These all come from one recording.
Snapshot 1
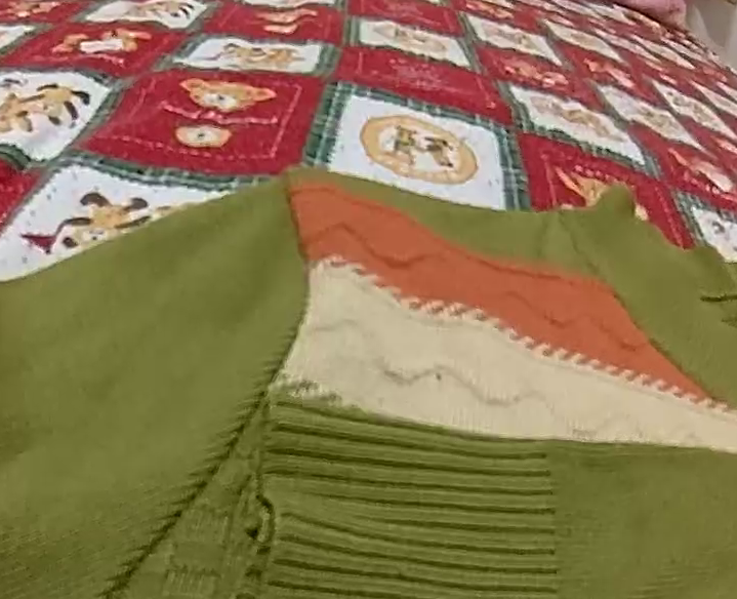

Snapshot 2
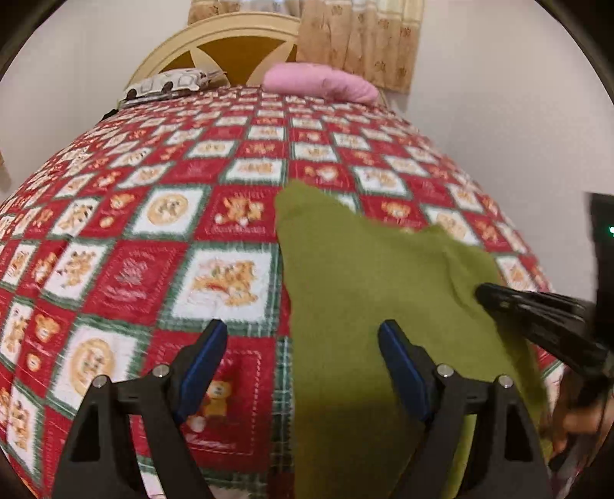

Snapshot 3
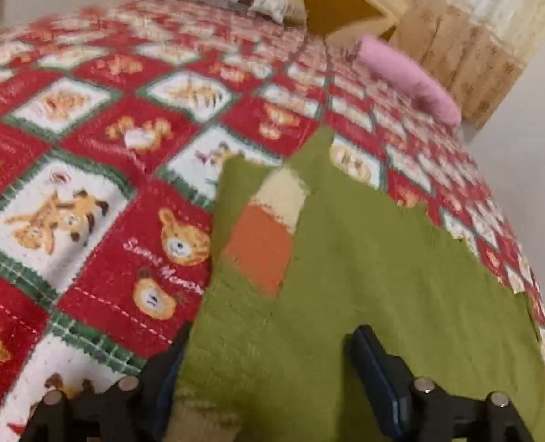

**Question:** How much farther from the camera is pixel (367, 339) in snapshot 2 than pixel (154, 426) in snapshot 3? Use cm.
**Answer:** 7.5

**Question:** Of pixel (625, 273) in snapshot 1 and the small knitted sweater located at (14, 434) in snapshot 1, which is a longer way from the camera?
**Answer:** pixel (625, 273) in snapshot 1

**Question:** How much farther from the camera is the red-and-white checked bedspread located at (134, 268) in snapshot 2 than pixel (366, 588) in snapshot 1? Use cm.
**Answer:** 7.8

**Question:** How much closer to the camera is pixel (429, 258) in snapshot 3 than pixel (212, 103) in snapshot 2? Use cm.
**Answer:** 50.0

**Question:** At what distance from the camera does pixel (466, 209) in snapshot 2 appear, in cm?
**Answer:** 32.5

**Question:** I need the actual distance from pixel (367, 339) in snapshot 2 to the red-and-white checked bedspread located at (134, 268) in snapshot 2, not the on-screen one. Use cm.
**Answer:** 20.1

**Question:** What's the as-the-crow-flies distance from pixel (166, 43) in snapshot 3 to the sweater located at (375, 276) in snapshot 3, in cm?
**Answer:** 45.1

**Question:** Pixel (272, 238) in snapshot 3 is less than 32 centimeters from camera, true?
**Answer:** Yes

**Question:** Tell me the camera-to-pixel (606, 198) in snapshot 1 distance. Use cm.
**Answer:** 24.0

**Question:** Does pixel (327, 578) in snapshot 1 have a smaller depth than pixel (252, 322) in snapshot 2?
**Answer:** Yes

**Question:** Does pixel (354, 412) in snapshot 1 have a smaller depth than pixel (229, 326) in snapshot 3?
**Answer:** No

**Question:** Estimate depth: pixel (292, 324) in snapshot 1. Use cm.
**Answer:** 13.6

